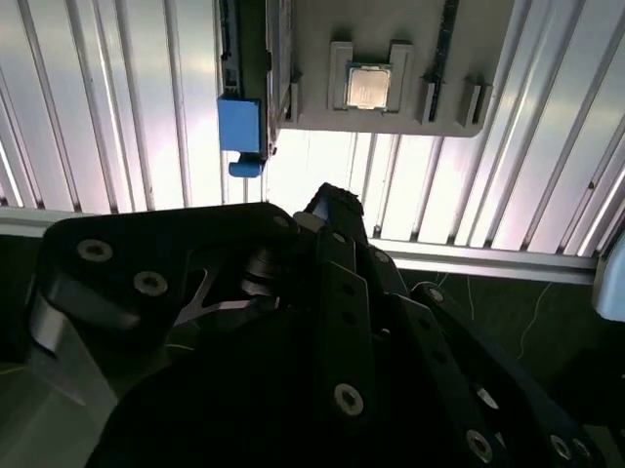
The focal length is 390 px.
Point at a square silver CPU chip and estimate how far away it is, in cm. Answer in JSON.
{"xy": [367, 80], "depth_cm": 31.3}
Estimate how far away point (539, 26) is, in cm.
30.7
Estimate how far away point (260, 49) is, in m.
0.181
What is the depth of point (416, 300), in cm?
11.8
